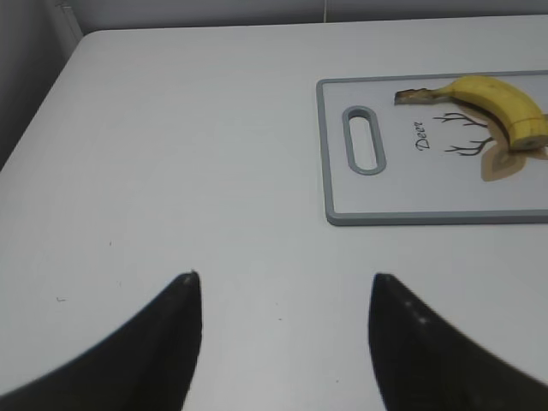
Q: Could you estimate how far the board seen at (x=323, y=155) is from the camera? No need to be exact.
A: 461 millimeters
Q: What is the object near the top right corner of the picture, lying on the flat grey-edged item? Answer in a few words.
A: A yellow banana
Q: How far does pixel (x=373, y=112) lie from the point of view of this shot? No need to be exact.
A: 500 millimeters
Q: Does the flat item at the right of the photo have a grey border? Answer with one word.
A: Yes
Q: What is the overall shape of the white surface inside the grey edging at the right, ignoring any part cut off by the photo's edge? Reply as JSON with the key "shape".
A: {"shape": "rectangle"}
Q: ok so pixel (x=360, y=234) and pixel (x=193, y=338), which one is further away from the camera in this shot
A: Pixel (x=360, y=234)
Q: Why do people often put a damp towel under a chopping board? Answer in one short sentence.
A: It stops the board from sliding around while they cut.
